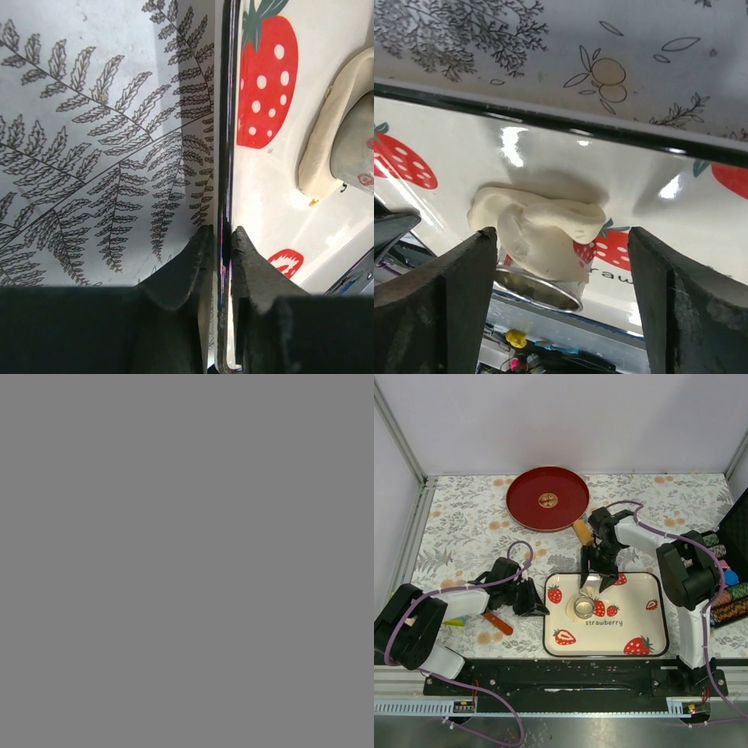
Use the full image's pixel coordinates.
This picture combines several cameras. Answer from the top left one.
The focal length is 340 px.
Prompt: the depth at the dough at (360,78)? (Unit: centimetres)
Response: 16.8 cm

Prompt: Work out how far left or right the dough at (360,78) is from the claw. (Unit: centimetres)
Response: right: 7.1 cm

